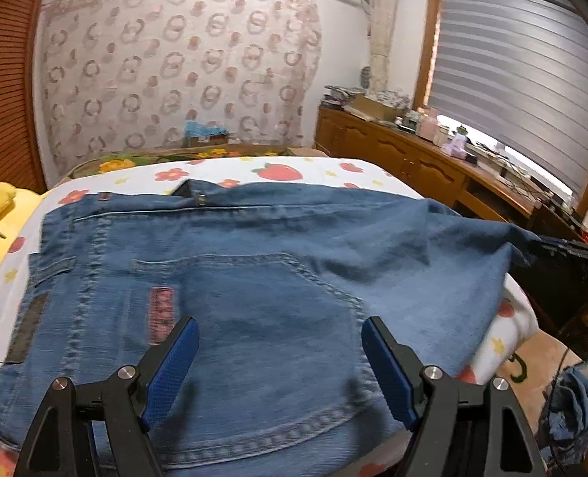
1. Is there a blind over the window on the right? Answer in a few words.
Yes, a grey striped one.
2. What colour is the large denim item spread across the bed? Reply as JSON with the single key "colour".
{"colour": "blue"}
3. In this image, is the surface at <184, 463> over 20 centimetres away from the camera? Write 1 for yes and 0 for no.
0
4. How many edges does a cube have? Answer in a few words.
Twelve edges
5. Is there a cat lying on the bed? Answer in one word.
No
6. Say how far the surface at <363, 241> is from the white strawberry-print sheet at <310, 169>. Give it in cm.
approximately 24 centimetres
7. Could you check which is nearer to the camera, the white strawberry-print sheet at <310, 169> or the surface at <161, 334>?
the surface at <161, 334>
